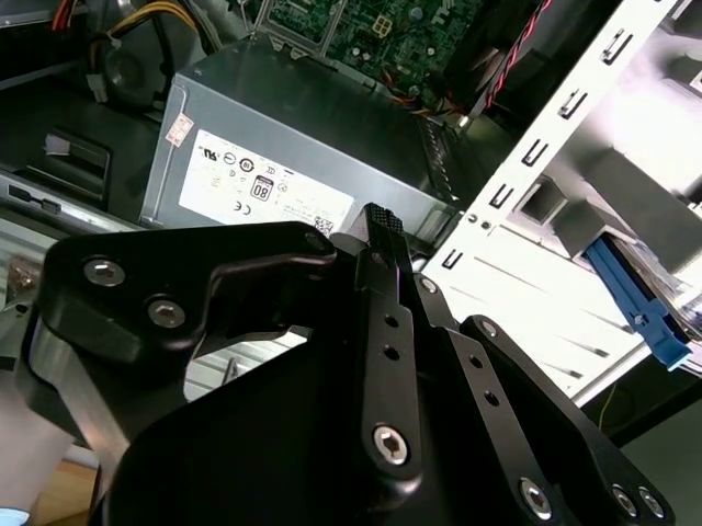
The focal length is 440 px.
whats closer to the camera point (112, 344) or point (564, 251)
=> Point (112, 344)
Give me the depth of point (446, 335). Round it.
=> Roughly 10 centimeters
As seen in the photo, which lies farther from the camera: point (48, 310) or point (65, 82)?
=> Point (65, 82)
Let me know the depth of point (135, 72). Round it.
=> Roughly 32 centimeters
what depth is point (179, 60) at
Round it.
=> Roughly 32 centimeters
